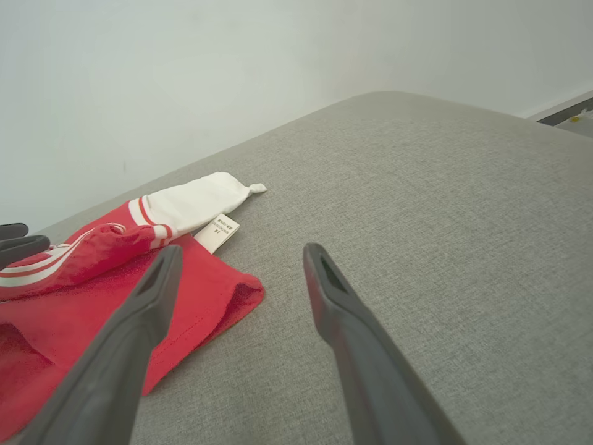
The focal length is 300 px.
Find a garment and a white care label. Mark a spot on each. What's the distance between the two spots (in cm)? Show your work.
Garment: pixel (51, 295), depth ≈ 24.5 cm
White care label: pixel (221, 227), depth ≈ 24.8 cm
Difference across the image ≈ 15.1 cm
Depth difference = 24.8 − 24.5 = 0.3 cm
Distance = √(difference across the image² + depth difference²) = √(15.1² + 0.3²) = 15.1 cm
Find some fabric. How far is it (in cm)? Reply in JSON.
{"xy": [471, 209], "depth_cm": 21.0}
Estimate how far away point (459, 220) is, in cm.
20.6
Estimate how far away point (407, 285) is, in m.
0.18
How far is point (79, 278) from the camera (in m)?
0.24
